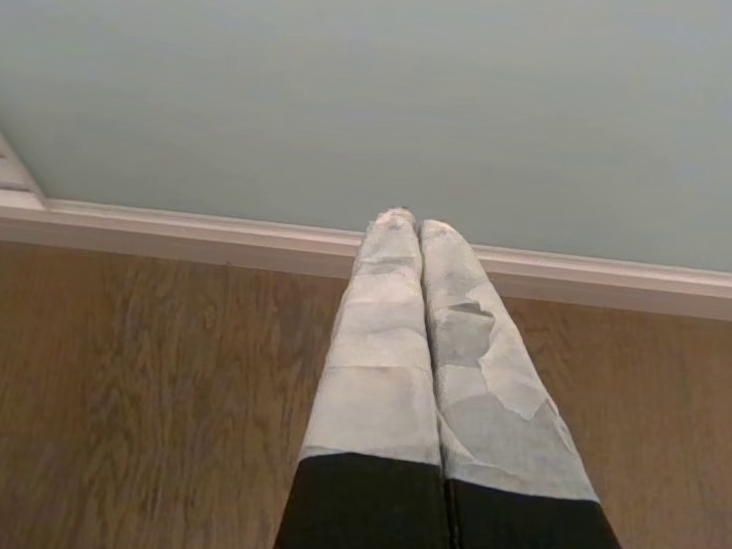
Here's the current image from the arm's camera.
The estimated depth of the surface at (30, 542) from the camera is 0.617 m.
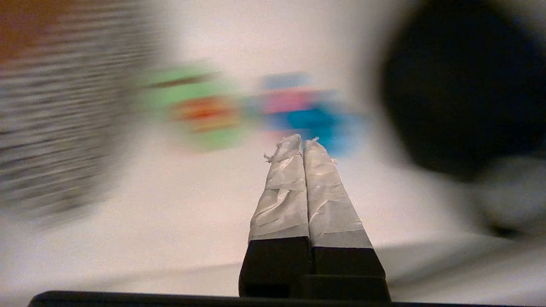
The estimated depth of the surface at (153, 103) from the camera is 0.496 m.
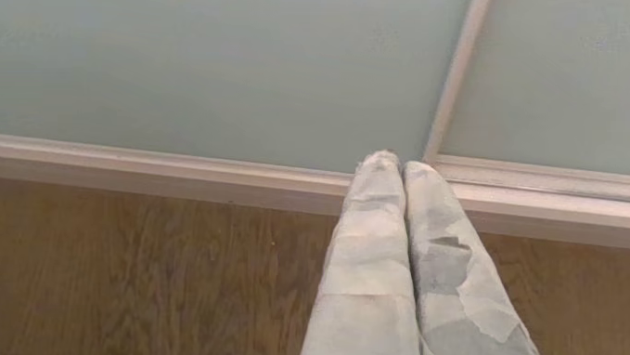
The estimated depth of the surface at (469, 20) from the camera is 0.468 m.
